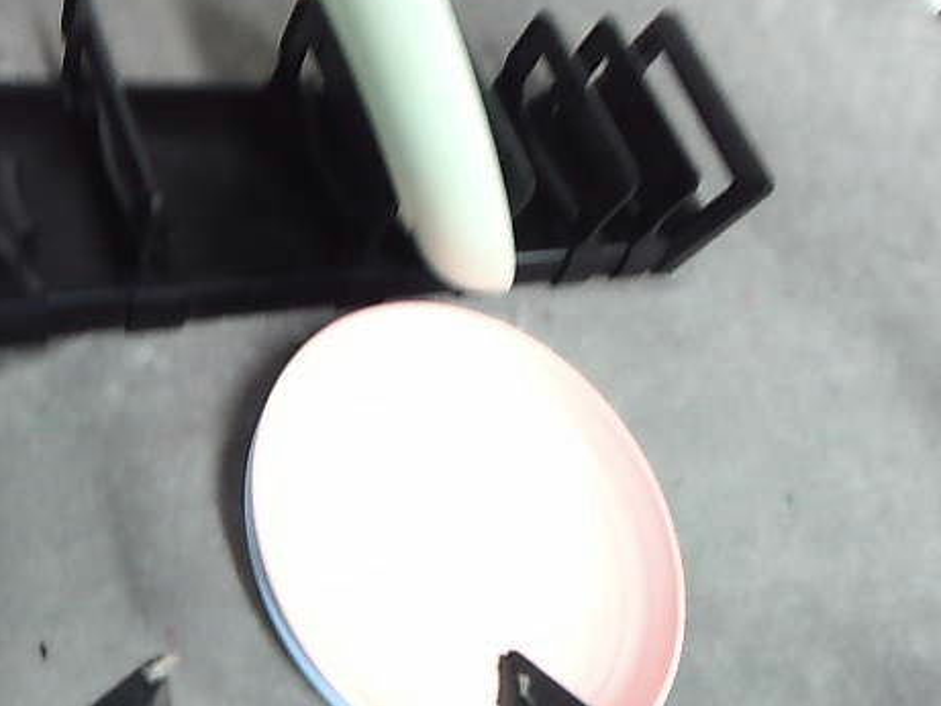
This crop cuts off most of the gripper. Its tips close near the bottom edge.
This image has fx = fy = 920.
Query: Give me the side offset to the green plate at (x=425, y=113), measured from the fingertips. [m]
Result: Right: 0.028 m
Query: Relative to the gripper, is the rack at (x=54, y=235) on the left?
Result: Yes
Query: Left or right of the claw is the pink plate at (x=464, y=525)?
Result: Right
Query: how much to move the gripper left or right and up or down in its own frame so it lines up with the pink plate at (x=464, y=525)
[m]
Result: Right: 0.056 m; down: 0.098 m
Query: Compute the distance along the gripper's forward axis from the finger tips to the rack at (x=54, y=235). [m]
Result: 0.272 m
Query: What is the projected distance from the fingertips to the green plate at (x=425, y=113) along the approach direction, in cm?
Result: 21.5 cm
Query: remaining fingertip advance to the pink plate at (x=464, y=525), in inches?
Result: 10.5 in
